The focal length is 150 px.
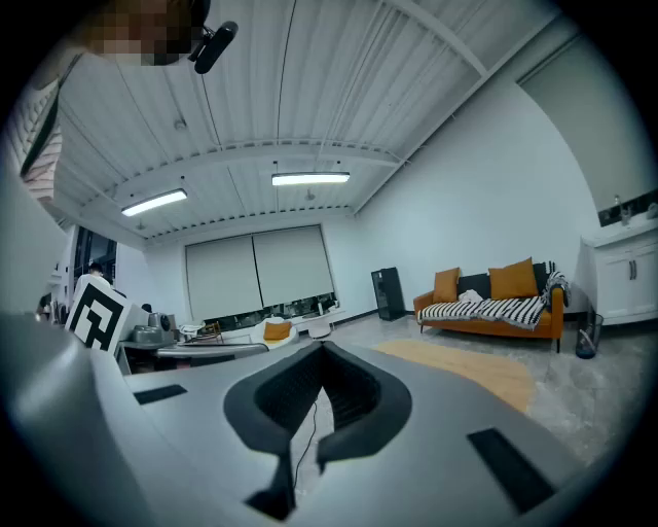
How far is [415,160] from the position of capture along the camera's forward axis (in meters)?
2.02

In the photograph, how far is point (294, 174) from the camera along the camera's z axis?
6.153 ft

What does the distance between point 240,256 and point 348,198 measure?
9.482ft

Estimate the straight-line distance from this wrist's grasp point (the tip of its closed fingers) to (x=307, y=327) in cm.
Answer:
314.2

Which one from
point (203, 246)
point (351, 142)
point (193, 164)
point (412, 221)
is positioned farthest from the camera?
point (203, 246)

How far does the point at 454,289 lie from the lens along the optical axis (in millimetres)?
1697

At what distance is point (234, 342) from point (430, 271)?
13.101ft

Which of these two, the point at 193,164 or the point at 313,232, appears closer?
the point at 193,164

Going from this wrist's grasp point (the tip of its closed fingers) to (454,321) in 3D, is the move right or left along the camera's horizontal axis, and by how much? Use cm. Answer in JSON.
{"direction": "right", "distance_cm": 141.2}

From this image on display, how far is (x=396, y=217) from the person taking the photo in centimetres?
276.5

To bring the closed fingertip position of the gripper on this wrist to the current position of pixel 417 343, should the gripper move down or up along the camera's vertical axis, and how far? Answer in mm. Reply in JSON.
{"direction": "down", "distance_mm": 470}

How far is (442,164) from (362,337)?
290.6 cm

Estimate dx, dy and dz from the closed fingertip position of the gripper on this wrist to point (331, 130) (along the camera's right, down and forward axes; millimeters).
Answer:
(91, -1820, 1508)

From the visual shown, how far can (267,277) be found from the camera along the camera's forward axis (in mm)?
3435

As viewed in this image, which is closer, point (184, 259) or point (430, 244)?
point (430, 244)

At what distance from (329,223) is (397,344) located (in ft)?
10.85

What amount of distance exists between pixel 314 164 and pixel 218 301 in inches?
132.56

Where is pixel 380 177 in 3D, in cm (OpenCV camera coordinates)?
(109.3, -176.4, 269.8)

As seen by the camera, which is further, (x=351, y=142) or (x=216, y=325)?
(x=216, y=325)

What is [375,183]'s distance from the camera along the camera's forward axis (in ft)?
9.51

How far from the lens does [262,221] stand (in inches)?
133.82

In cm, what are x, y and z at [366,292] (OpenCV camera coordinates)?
(102.5, 62.5, 374.4)

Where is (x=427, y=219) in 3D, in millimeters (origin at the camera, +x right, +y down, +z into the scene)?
(1616, -758, 2145)

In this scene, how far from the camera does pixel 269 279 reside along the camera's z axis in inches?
135.42

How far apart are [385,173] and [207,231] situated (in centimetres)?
397.7

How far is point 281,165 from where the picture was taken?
2.05 meters

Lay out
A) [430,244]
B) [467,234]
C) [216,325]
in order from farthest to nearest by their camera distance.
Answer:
[216,325], [430,244], [467,234]
